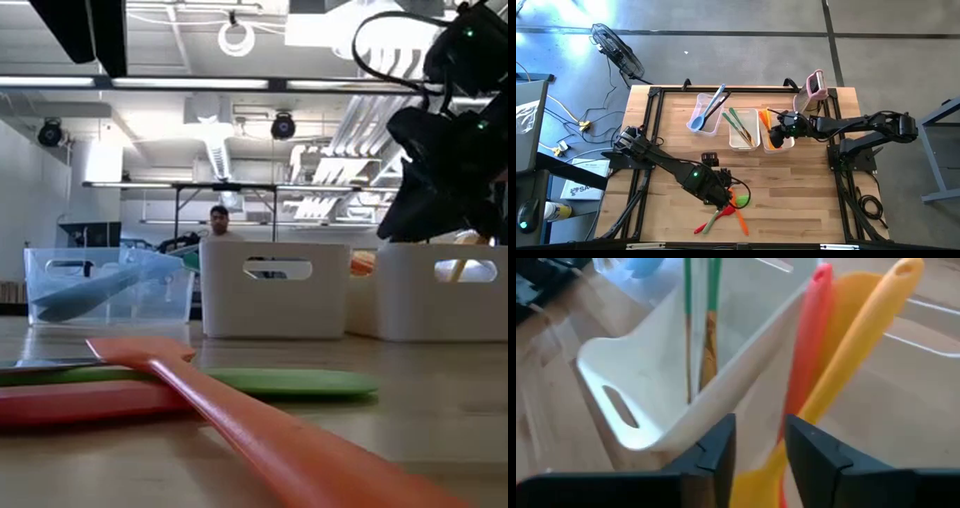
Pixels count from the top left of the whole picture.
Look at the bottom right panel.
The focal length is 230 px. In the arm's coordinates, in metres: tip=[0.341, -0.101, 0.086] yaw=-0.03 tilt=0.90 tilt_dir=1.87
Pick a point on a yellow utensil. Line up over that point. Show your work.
Yellow utensil: pixel (842, 368)
Where the gripper would land: (795, 453)
Offset right in the picture: about 0.041 m
Offset up in the picture: about 0.030 m
Picture right, in the arm's axes = (cos(yaw), sin(yaw)) = (cos(-0.03), sin(-0.03)) = (1.000, -0.030)
Picture up, in the arm's axes = (-sin(yaw), cos(yaw)) = (0.030, 1.000)
Move = offset right * picture right + offset up * picture up = 0.041 * (1.000, -0.030) + 0.030 * (0.030, 1.000) = (0.042, 0.029) m
Target = tip + move = (0.341, -0.101) + (0.042, 0.029) = (0.383, -0.072) m
Length of the move = sqrt(0.042^2 + 0.029^2) = 0.051 m
Lined up before moving (within 0.02 m)? 0.051 >= 0.02, so no
